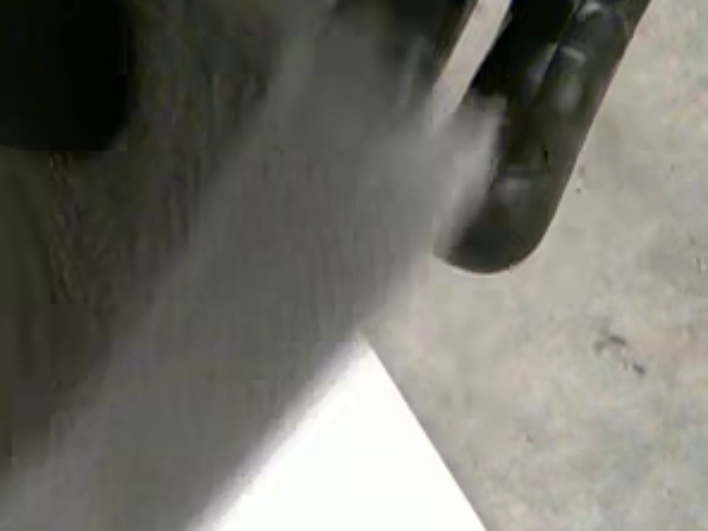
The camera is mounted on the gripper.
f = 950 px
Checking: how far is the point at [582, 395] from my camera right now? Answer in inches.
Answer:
approximately 19.4 in
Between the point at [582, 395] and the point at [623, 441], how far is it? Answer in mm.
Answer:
approximately 29 mm
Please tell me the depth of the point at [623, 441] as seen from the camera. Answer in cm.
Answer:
approximately 49.2 cm
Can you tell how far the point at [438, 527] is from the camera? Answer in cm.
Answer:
approximately 46.3 cm
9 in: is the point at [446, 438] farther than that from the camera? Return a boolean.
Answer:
true
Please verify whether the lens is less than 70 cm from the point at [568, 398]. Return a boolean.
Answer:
true
